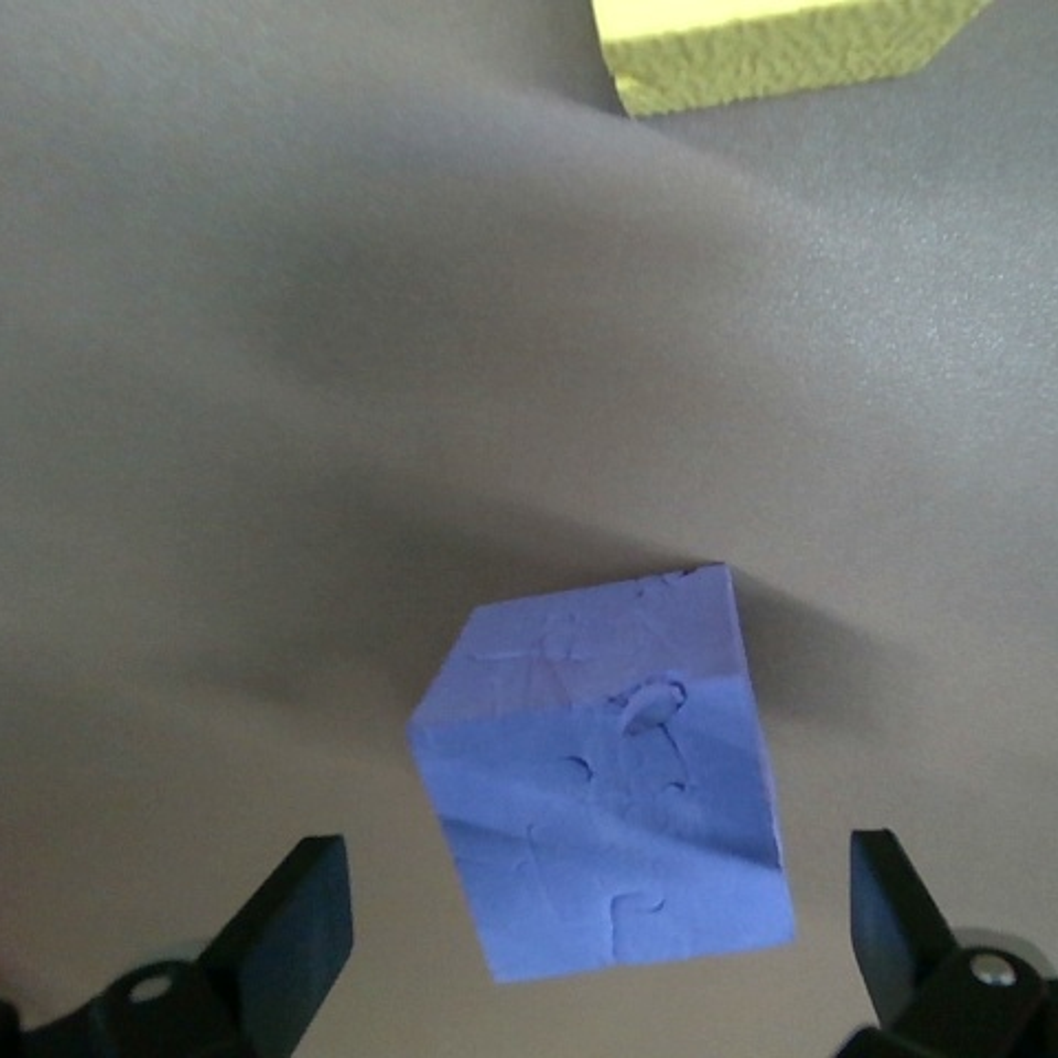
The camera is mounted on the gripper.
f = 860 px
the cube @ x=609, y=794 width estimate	61 millimetres
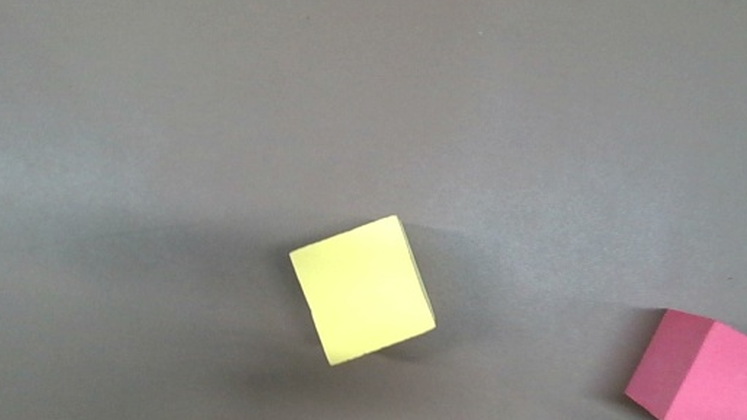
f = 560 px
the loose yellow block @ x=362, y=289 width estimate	60 millimetres
